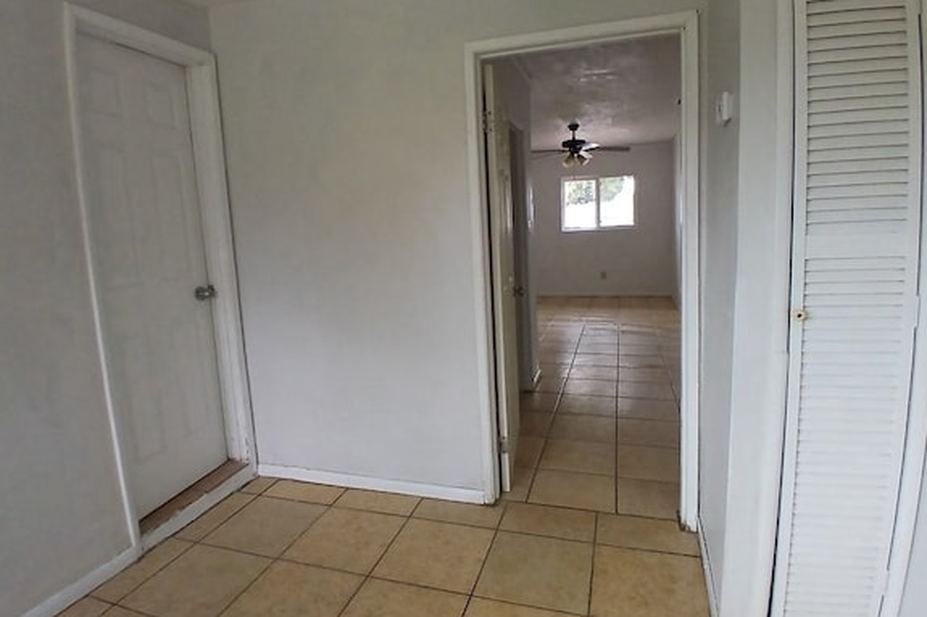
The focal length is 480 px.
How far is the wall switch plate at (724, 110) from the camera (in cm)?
143.2
